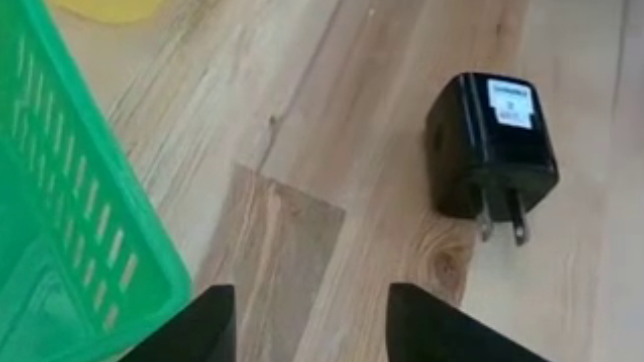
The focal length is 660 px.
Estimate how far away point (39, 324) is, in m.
0.178
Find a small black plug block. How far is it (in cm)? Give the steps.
Location: (489, 154)
Endpoints: (492, 75), (492, 221)
Size in pixels = 221 − 75 = 146 px
Real size ≈ 4.7 cm
Depth = focal length × real size / size in pixels = 660 × 4.7 / 146 = 21.2 cm
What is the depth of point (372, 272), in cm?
20.6
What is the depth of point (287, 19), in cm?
25.9
